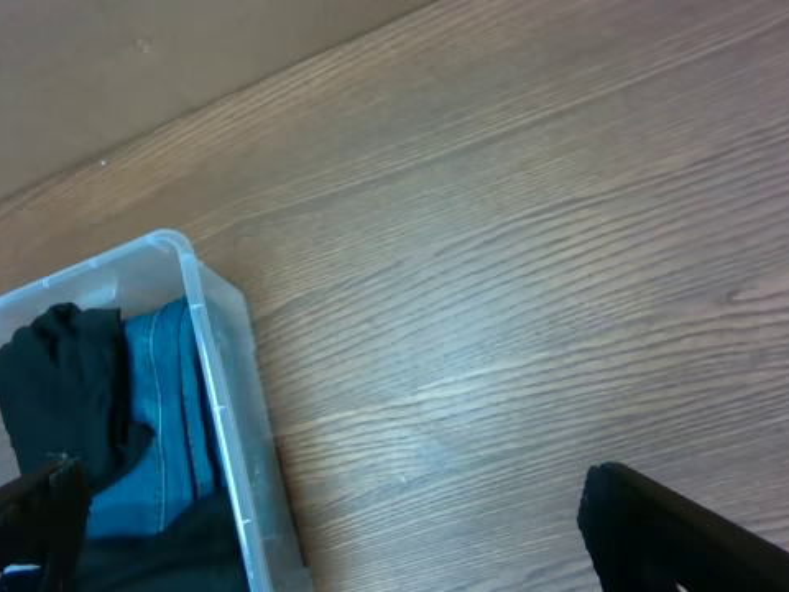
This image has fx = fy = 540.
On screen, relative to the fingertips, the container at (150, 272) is higher.
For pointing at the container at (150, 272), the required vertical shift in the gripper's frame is down.
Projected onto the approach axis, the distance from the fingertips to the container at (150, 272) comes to 36.0 centimetres.
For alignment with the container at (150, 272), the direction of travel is left.
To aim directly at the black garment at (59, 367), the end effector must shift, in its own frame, down.
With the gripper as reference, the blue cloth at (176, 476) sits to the left.
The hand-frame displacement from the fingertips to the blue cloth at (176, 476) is 13.7 centimetres left, 26.1 centimetres down and 27.8 centimetres forward.
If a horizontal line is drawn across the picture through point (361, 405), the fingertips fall below it.
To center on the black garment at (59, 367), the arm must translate left.
